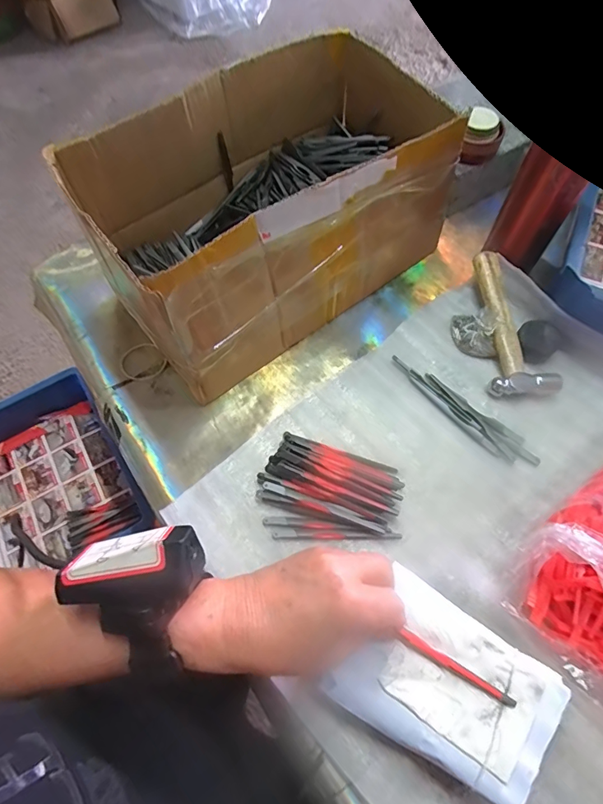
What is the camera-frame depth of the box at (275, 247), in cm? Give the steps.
Edges: (121, 303), (435, 93)
Physical size across the view ≈ 36.0 cm
Size in pixels = √((435 − 121)² + (303 − 93)²) = 378 px
Focal length ≈ 430 px
Distance from the camera = focal length × physical size ÷ size in pixels = 430 × 36.0 ÷ 378 = 41.0 cm
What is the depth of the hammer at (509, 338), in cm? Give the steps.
Edges: (475, 256), (548, 396)
Physical size across the view ≈ 15.3 cm
Size in pixels = √((548 − 475)² + (396 − 256)²) = 158 px
Distance from the camera = focal length × physical size ÷ size in pixels = 430 × 15.3 ÷ 158 = 41.6 cm
